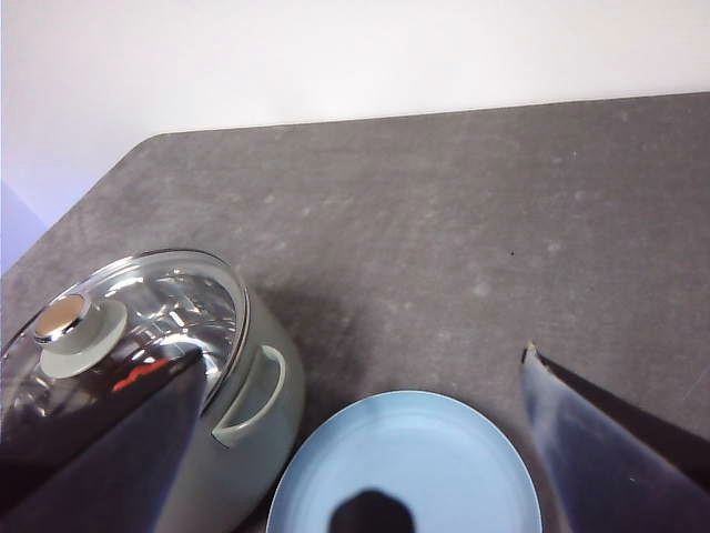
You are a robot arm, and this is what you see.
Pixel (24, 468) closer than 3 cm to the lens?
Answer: No.
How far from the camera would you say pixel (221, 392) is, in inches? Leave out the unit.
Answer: 13.5
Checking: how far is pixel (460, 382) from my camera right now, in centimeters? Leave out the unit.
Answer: 44.2
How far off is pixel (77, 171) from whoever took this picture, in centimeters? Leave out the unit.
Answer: 121.0
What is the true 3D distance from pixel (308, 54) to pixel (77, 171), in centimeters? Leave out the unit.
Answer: 75.5
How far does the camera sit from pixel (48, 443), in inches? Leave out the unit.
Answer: 3.2
